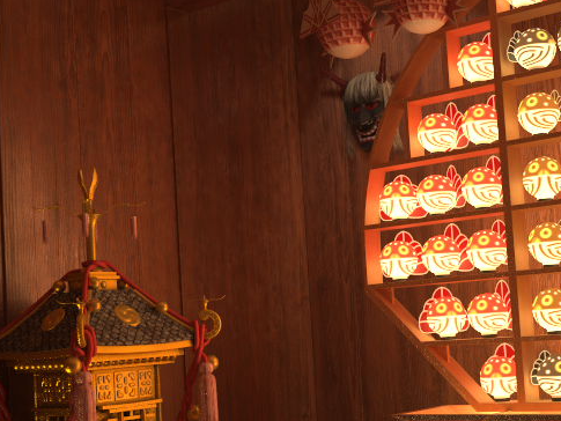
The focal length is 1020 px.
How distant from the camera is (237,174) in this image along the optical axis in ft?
14.7

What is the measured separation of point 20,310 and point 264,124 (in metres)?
1.55

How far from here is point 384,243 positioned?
14.7 ft

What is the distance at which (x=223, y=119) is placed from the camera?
4.45 meters

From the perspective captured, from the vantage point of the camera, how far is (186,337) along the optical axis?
336cm

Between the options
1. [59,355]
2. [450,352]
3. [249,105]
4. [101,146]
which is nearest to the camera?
[59,355]

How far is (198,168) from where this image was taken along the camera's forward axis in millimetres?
4295

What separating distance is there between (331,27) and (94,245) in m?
1.10

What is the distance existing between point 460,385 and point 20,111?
5.91 ft

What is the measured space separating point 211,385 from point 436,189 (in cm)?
104

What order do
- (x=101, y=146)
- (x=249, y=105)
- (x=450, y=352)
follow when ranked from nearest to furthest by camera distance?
(x=101, y=146)
(x=450, y=352)
(x=249, y=105)

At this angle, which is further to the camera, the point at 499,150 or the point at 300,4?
the point at 300,4

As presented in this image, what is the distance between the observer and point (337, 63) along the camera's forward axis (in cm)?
471

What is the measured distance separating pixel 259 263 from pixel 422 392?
2.98ft

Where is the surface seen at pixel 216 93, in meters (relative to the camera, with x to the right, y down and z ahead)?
(-0.27, -0.50, 4.44)

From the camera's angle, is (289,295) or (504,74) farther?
(289,295)

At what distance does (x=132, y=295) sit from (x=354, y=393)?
152cm

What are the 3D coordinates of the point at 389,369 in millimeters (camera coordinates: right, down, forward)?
(476, 697, 4432)

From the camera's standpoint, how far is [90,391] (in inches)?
118

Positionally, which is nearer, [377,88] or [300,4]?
[377,88]

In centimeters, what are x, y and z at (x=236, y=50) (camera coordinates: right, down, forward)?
(-19, -70, 457)

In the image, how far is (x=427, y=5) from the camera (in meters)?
3.35

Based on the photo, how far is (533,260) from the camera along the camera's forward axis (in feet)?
13.1
